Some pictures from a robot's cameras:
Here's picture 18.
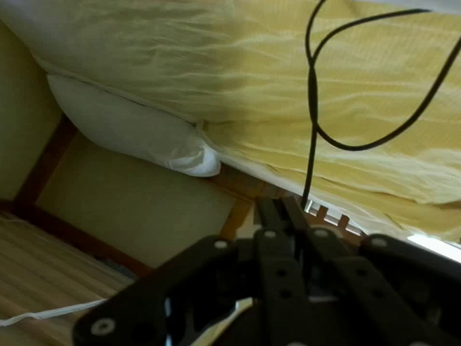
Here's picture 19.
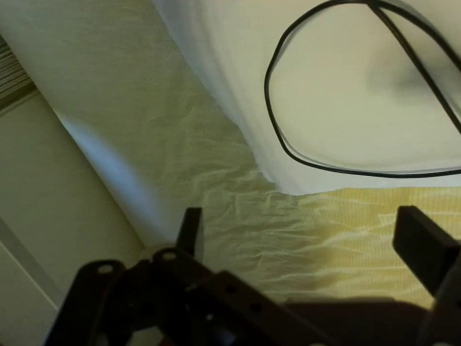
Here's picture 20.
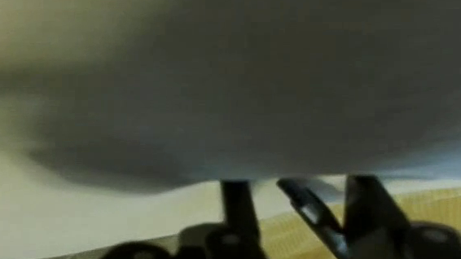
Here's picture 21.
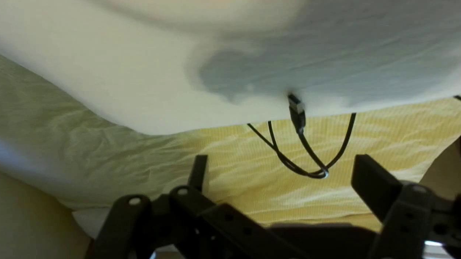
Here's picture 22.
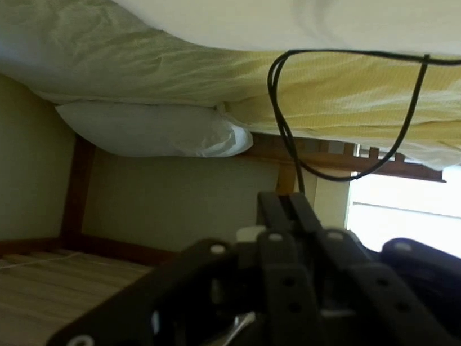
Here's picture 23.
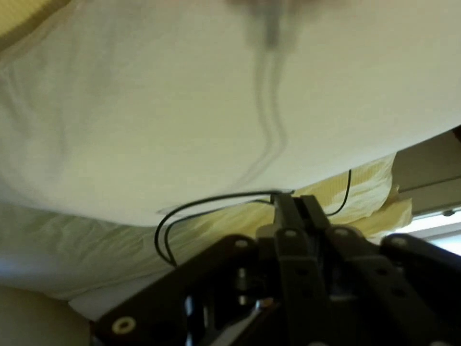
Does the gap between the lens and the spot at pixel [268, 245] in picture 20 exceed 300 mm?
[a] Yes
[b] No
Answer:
[a] Yes
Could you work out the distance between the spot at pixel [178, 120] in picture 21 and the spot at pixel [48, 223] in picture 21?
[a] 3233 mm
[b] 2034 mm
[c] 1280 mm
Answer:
[c] 1280 mm
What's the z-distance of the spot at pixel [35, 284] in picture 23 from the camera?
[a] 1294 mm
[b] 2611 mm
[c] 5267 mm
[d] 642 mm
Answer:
[a] 1294 mm
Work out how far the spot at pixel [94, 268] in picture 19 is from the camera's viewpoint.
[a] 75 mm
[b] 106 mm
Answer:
[b] 106 mm
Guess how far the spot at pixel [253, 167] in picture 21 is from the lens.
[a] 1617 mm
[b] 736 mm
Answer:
[b] 736 mm
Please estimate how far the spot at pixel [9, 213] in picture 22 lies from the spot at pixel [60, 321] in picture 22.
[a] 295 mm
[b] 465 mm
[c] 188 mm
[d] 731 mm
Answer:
[d] 731 mm
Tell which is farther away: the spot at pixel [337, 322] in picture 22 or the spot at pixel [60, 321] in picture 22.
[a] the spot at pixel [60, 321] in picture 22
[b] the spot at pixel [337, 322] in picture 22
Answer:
[a] the spot at pixel [60, 321] in picture 22
